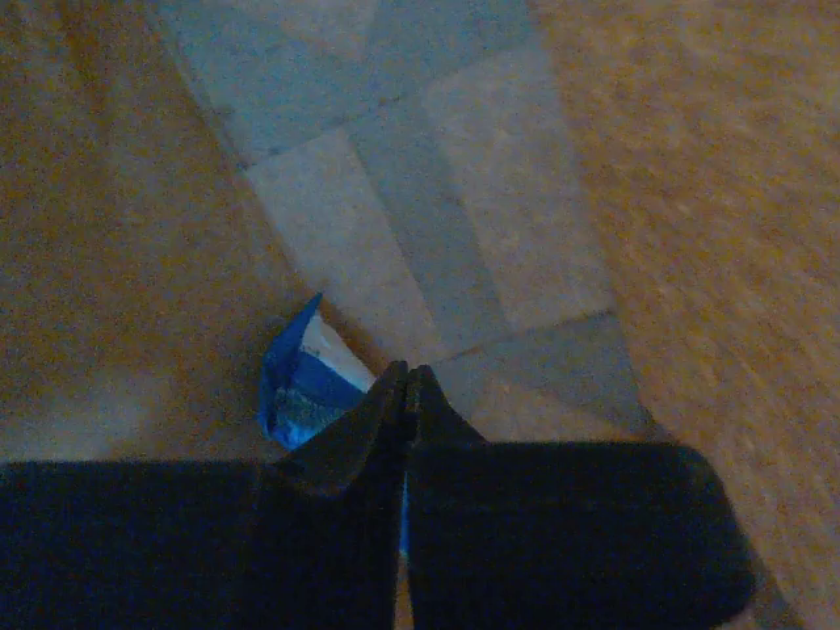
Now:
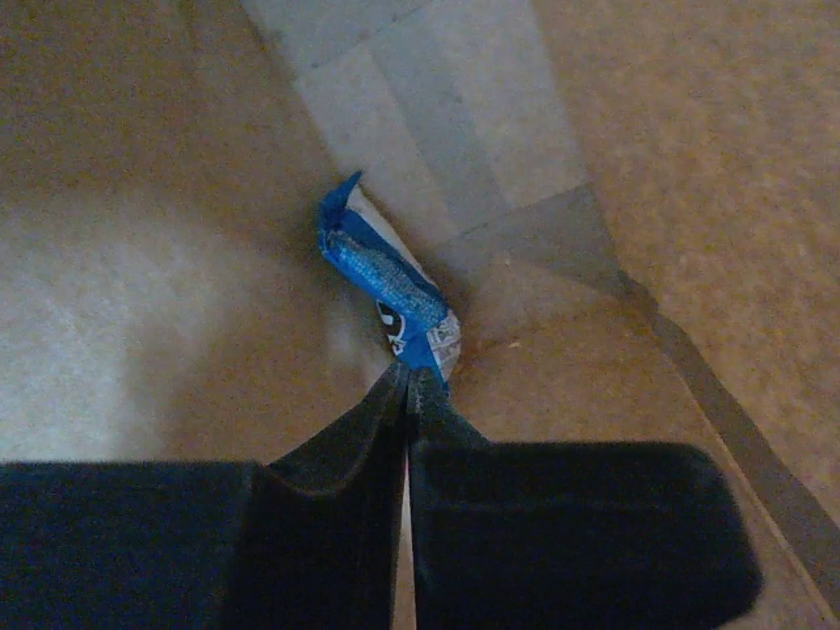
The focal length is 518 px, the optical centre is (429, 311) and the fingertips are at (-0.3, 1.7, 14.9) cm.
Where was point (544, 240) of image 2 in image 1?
[552, 369]
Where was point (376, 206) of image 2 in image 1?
[341, 334]
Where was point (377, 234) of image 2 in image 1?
[341, 379]
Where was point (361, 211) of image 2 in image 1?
[320, 353]
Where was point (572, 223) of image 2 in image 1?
[589, 352]
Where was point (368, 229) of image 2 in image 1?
[330, 376]
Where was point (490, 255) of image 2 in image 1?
[484, 381]
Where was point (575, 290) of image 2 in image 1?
[587, 424]
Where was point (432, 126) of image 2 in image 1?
[422, 230]
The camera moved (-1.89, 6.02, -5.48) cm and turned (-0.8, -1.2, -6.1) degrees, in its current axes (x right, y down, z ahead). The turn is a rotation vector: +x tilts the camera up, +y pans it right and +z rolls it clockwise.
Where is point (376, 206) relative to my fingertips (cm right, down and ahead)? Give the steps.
Match in image 1: (341, 334)
Lens distortion: small
Without the rotation = (341, 334) rotated by (0.8, 1.2, 6.1) degrees = (351, 318)
Shift in y = 318 - 206 = 112 px
Pixels from centre = 318 - 311 = 7 px
Depth = (focal length · move down - pixels from centre · move ahead) / shift = (518 · 6.02 - 7 · (-5.48)) / 112 = (3118.36 - (-38.36)) / 112 = 3156.72 / 112 = 28.2 cm
Right of the camera = (x - centre x) · depth / focal length = (376 - 429) · 28.2 / 518 = -2.9 cm
Down from the camera = (y - centre y) · depth / focal length = (206 - 311) · 28.2 / 518 = -5.7 cm
Offset = (right, down, depth) - fingertips = (-2.9, -5.7, 28.2) - (-0.3, 1.7, 14.9) = (-2.6, -7.4, 13.3) cm
Is that point where the fingertips would close? no
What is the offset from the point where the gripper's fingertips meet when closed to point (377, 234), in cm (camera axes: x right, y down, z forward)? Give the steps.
Match in image 1: (341, 379)
Lens distortion: small
Without the rotation = (341, 379) rotated by (0.8, 1.2, 6.1) degrees = (346, 362)
Shift in y = 362 - 234 = 128 px
Pixels from centre = 362 - 311 = 51 px
Depth = (focal length · move down - pixels from centre · move ahead) / shift = (518 · 6.02 - 51 · (-5.48)) / 128 = (3118.36 - (-279.48)) / 128 = 3397.84 / 128 = 26.5 cm
Right of the camera = (x - centre x) · depth / focal length = (377 - 429) · 26.5 / 518 = -2.7 cm
Down from the camera = (y - centre y) · depth / focal length = (234 - 311) · 26.5 / 518 = -3.9 cm
Offset = (right, down, depth) - fingertips = (-2.7, -3.9, 26.5) - (-0.3, 1.7, 14.9) = (-2.4, -5.6, 11.6) cm
Is that point where the fingertips would close? no
